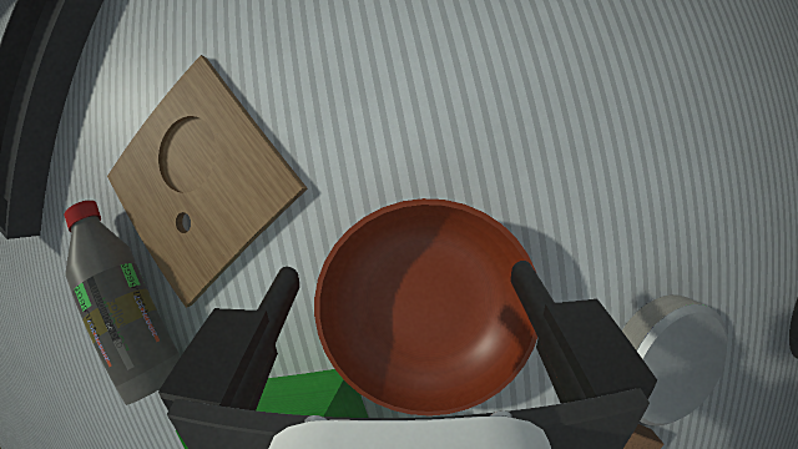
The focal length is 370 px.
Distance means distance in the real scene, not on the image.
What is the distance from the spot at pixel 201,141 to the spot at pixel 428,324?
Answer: 0.19 metres
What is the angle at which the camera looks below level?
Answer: 83 degrees
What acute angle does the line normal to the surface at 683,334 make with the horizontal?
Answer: 90 degrees
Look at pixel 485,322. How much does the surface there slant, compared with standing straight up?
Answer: 64 degrees
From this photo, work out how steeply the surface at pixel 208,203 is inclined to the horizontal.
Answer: 0 degrees
